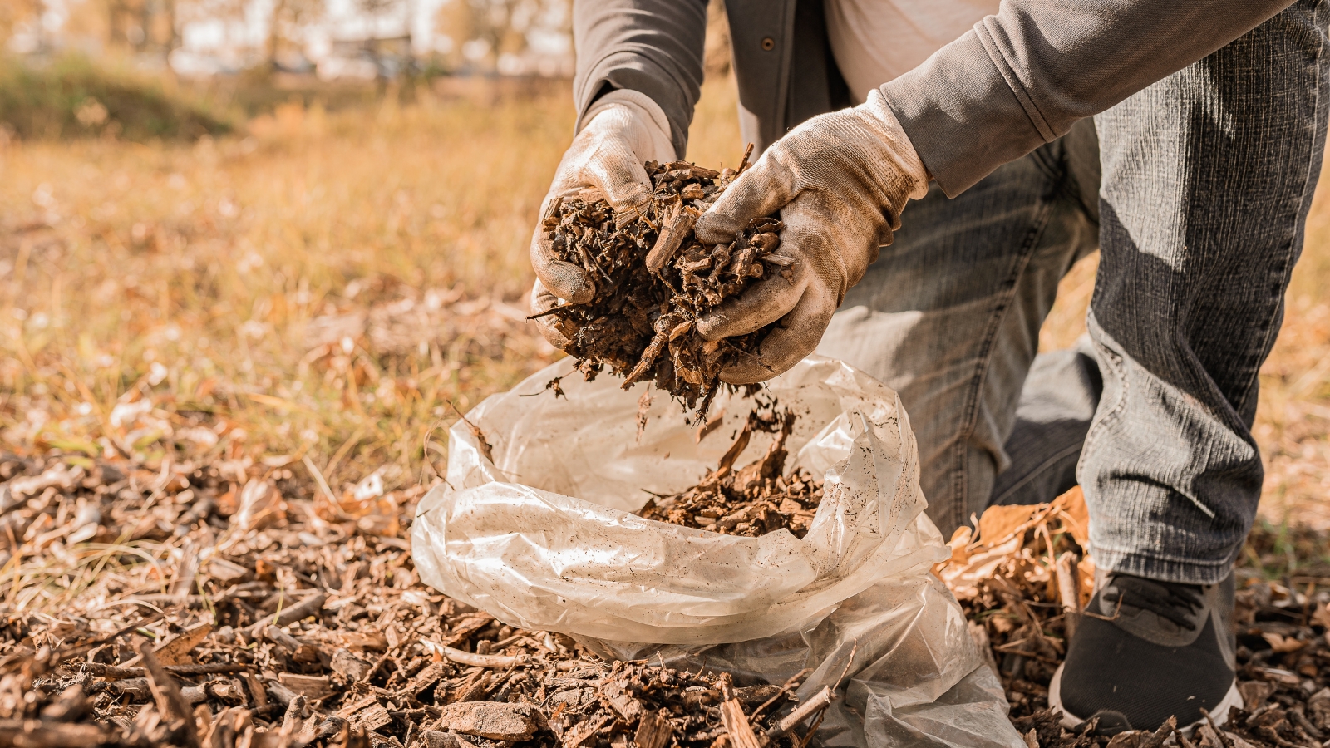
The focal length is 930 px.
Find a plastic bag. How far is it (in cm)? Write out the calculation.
Location: (664, 563)
Edges: (416, 524), (919, 499)
Size in the image = √((919 - 416)² + (524 - 499)²) = 504 px
Real size ≈ 34.2 cm
Distance from the camera = focal length · real size / size in the image = 930 · 34.2 / 504 = 63.1 cm
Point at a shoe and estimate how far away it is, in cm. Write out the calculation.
Location: (1150, 656)
Edges: (1048, 694), (1232, 626)
Size in the image = √((1232 - 1048)² + (694 - 626)²) = 196 px
Real size ≈ 14.9 cm
Distance from the camera = focal length · real size / size in the image = 930 · 14.9 / 196 = 70.7 cm
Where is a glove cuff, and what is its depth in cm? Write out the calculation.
Location: (897, 143)
Edges: (869, 93), (926, 194)
Size in the image = √((926 - 869)² + (194 - 93)²) = 116 px
Real size ≈ 7.6 cm
Distance from the camera = focal length · real size / size in the image = 930 · 7.6 / 116 = 60.9 cm
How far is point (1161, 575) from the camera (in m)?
0.717
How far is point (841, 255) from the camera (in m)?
0.628
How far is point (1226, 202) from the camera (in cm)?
67.6
